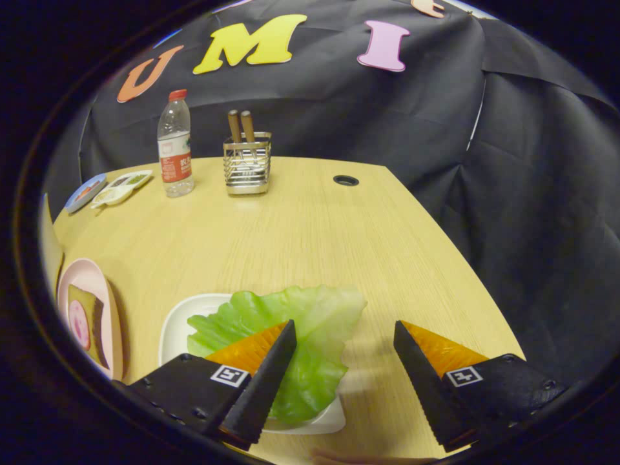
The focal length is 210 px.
**Question:** Estimate depth: the wooden table @ (321,239). (Unit: cm)
**Answer:** Its depth is about 28.2 cm.

**Question:** is pixel (210,250) behind the leafy greens @ (301,323) depth-wise
Yes or no?
**Answer:** Yes

**Question:** Tell me how far into the scene pixel (246,349) sits, measured from the camera. (Unit: cm)
**Answer:** 10.2 cm, roughly.

**Question:** How far off is pixel (435,212) from whoever took this picture in cm?
**Answer:** It's about 73.9 cm away.

**Question:** distance from camera to pixel (426,259) in cm?
**Answer:** About 26.5 cm.

